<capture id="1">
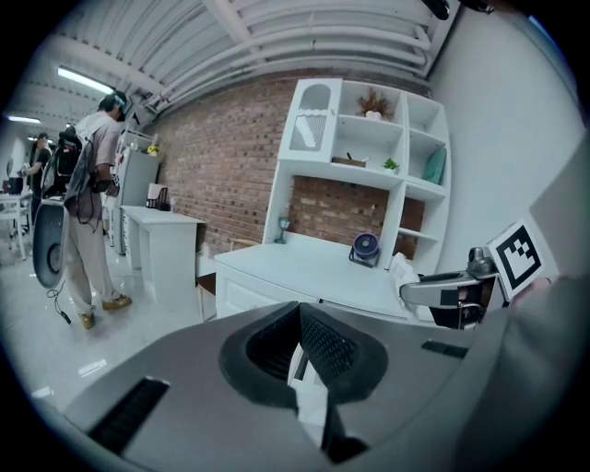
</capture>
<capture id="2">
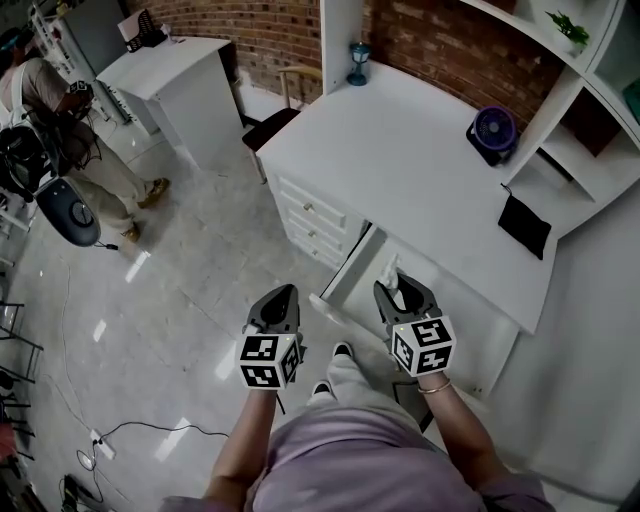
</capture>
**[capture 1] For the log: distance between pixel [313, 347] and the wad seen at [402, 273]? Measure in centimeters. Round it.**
Approximately 17 cm.

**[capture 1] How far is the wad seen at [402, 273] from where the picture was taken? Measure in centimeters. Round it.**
Around 17 cm.

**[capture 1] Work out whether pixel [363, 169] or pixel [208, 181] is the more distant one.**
That's pixel [208, 181].

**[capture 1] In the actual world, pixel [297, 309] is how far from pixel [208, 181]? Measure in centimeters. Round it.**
It's about 159 cm.

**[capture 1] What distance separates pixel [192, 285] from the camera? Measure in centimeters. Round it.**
Somewhere near 123 cm.

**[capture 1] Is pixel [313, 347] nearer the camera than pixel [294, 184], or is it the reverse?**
Pixel [313, 347].

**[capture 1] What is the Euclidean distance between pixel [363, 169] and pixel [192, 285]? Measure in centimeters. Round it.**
The distance is about 180 cm.

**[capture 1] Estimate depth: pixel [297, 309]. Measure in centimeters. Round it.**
10 cm from the camera.

